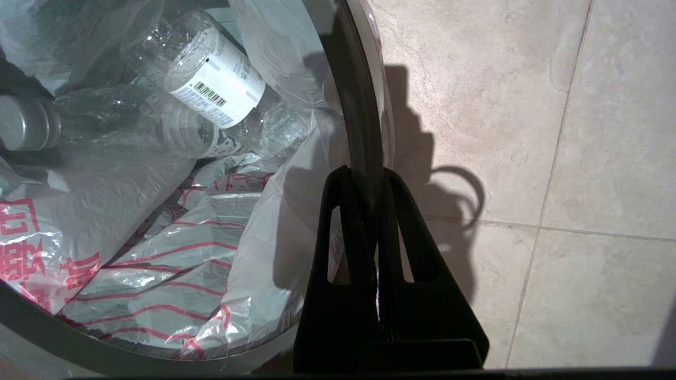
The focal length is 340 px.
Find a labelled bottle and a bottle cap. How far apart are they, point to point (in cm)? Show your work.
Labelled bottle: at (111, 122), depth ≈ 21.7 cm
Bottle cap: at (29, 116), depth ≈ 18.9 cm
Difference across the image ≈ 2.7 cm
Depth difference = 21.7 - 18.9 = 2.8 cm
Total distance = √(difference across the image² + depth difference²) = √(2.7² + 2.8²) = 3.9 cm
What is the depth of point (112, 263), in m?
0.20
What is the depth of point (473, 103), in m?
0.38
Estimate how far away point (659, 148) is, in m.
0.37
